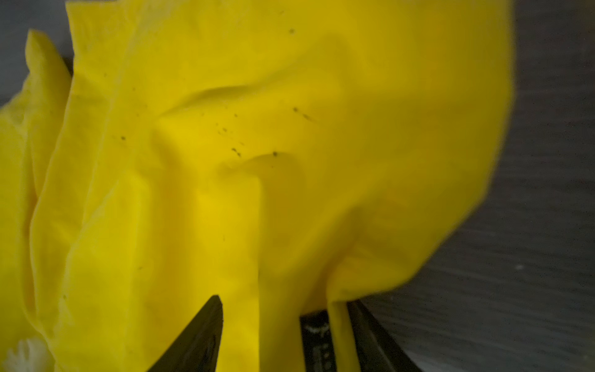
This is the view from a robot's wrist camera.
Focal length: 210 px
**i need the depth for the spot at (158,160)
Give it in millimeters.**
roughly 129 mm

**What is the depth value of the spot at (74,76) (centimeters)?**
roughly 17.8 cm

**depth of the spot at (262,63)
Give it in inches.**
roughly 4.3 in

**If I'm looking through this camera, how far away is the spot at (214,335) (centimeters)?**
roughly 8.7 cm

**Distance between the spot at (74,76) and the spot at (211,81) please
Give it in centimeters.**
roughly 15.1 cm

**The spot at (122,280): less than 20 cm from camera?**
yes

